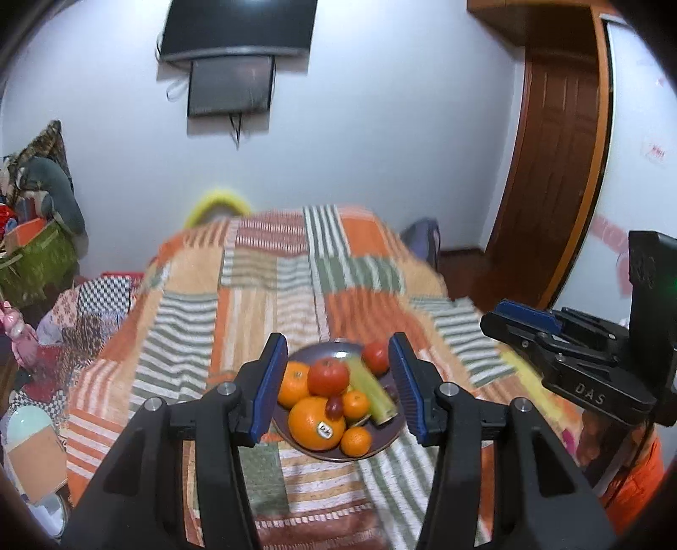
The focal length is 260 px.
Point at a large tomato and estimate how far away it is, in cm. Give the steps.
Position in the image: (330, 375)
Endpoints: (307, 377), (349, 377)
Apparent size = 349 - 307 = 42 px
True size ≈ 4.8 cm
Depth = focal length · true size / apparent size = 260 · 4.8 / 42 = 29.7 cm
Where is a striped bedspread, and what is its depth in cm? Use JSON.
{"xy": [313, 273], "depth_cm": 56.0}
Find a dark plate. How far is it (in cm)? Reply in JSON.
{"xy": [386, 434], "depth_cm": 27.7}
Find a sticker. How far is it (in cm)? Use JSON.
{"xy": [325, 432], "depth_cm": 24.0}
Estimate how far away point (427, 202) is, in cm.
168.3
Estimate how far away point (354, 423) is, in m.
0.271
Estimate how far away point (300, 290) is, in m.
0.511
